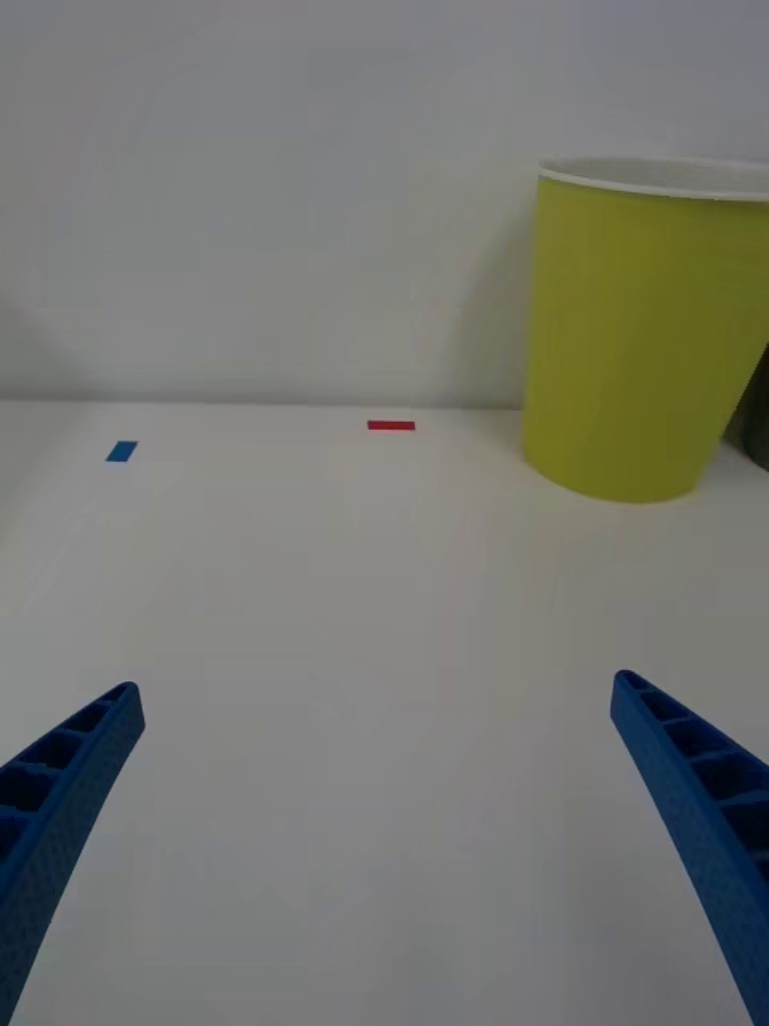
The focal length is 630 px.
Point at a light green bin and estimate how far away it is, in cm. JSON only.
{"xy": [643, 339], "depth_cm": 42.8}
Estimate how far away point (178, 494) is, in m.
0.500
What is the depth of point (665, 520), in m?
0.495
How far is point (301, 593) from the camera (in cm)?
40.7
